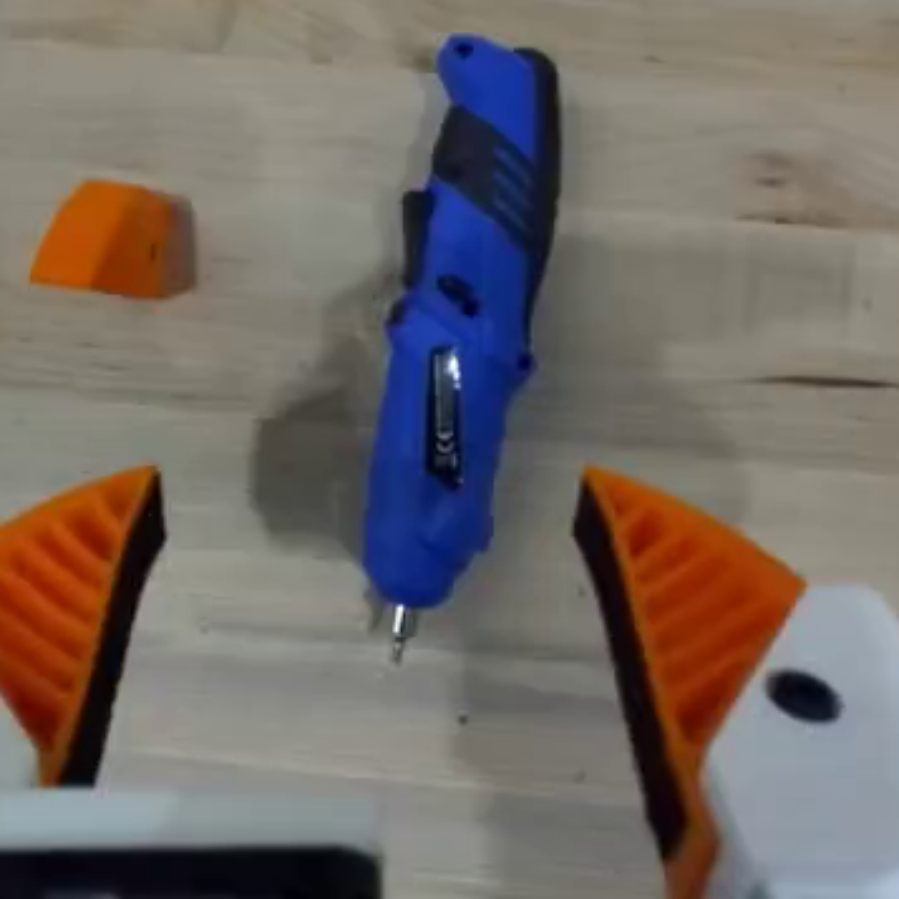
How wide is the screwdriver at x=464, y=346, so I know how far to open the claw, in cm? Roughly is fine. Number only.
5
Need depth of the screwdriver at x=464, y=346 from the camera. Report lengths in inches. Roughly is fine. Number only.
13
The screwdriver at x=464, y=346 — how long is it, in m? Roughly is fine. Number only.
0.22
